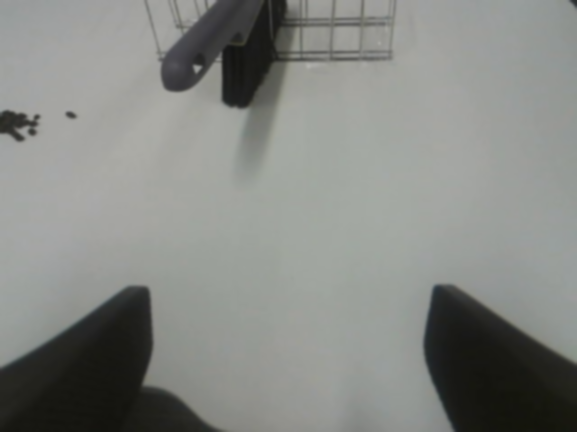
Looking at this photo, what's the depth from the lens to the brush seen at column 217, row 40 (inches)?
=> 15 inches
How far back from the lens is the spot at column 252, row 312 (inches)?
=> 14 inches
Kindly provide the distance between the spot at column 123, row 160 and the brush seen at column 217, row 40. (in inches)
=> 7 inches
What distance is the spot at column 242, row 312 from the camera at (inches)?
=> 14 inches
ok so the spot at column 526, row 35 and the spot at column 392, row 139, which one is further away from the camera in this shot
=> the spot at column 526, row 35
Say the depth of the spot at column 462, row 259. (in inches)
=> 15 inches
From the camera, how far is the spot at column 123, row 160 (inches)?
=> 19 inches
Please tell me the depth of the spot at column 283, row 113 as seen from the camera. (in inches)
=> 20 inches
